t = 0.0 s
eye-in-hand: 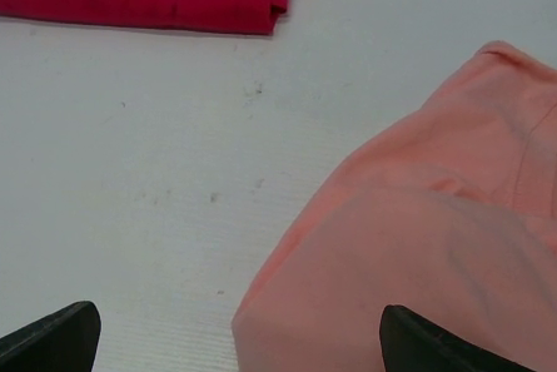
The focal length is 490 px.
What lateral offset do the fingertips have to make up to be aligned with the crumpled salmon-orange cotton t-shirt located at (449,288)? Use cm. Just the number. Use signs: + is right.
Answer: 8.0
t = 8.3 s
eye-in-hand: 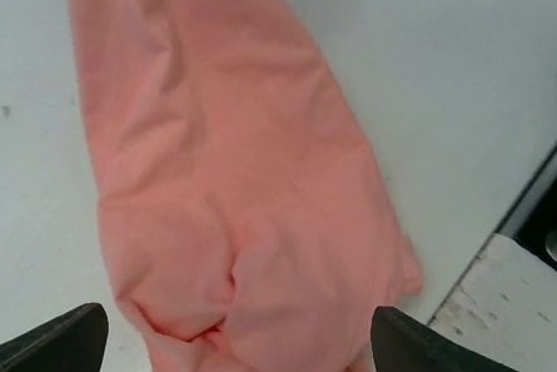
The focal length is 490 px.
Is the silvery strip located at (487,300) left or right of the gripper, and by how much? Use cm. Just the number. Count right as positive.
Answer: 18.5
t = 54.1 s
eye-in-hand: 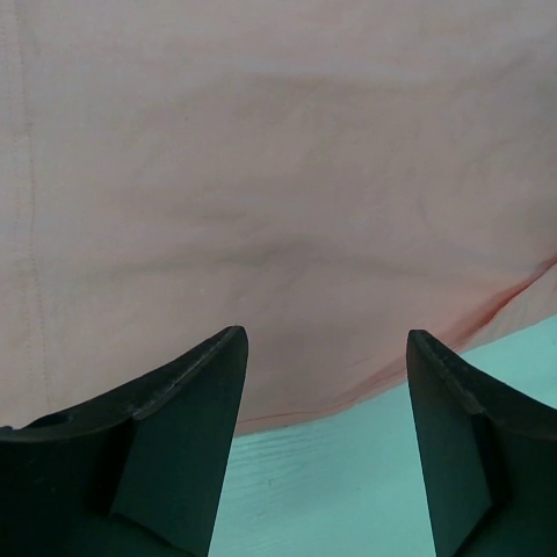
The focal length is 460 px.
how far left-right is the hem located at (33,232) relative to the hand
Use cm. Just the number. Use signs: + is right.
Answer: -15.2
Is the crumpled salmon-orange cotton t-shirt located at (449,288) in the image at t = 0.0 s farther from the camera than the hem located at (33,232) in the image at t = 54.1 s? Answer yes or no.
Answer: no
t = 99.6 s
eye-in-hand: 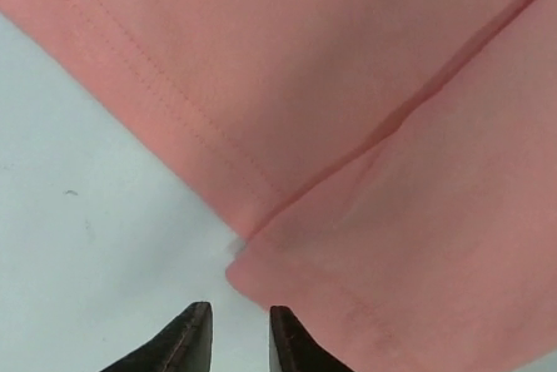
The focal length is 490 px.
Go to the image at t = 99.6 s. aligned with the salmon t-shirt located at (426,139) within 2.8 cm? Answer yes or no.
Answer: no
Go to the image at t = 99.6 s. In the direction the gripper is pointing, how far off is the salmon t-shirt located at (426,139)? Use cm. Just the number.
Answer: 4.2
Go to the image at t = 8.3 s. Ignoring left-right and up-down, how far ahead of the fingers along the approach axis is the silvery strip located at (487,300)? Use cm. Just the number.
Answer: 13.6
